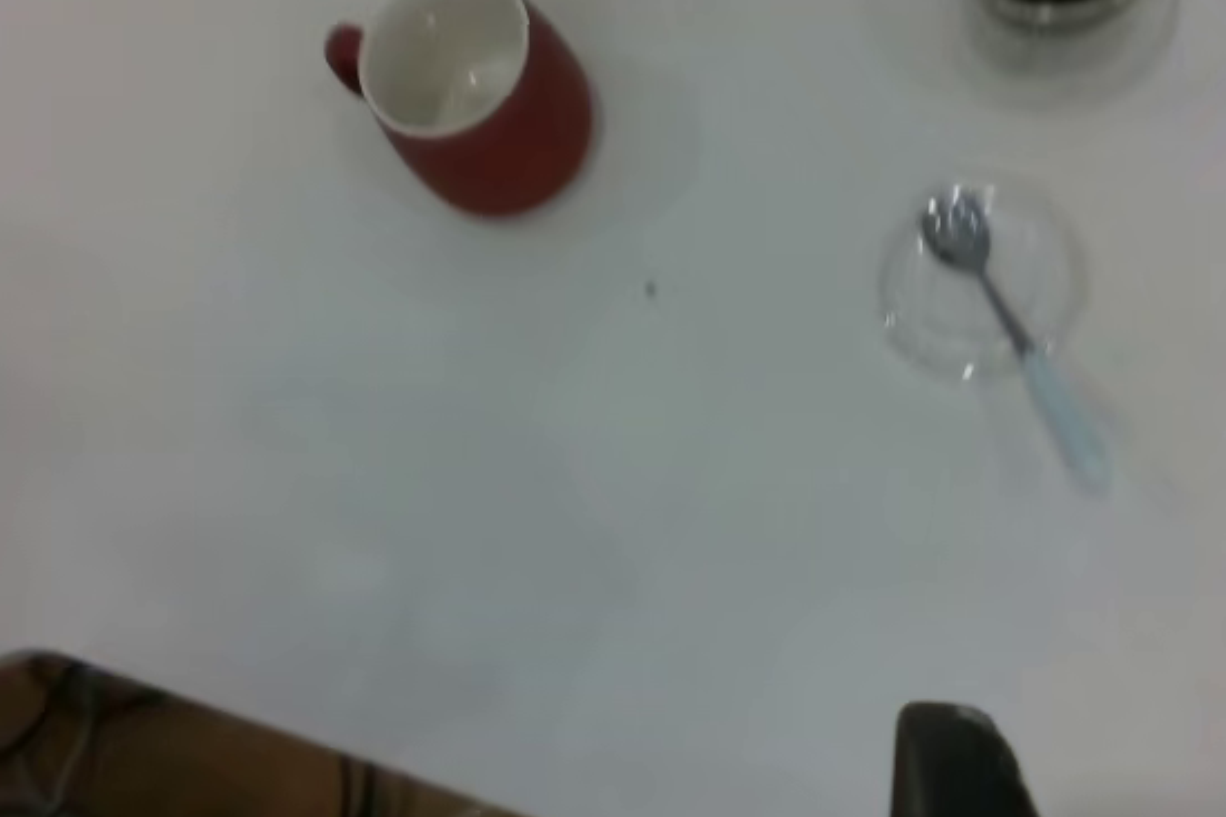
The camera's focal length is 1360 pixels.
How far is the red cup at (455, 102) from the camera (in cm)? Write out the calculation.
Physical span ≈ 8.4 cm
Edges: (398, 149), (551, 25)
Span in the image = √((551 − 398)² + (149 − 25)²) = 197 px
Depth = focal length × physical span / span in the image = 1360 × 8.4 / 197 = 58.0 cm
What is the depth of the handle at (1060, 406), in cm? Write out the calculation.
Physical span ≈ 6.4 cm
Edges: (1032, 352), (1104, 490)
Span in the image = √((1104 − 1032)² + (490 − 352)²) = 156 px
Depth = focal length × physical span / span in the image = 1360 × 6.4 / 156 = 55.8 cm
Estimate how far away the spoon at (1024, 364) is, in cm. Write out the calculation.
Physical span ≈ 14.2 cm
Edges: (938, 195), (1088, 489)
Span in the image = √((1088 − 938)² + (489 − 195)²) = 330 px
Depth = focal length × physical span / span in the image = 1360 × 14.2 / 330 = 58.5 cm
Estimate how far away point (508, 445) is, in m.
0.62
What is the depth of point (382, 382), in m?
0.65
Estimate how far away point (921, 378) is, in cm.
58.0
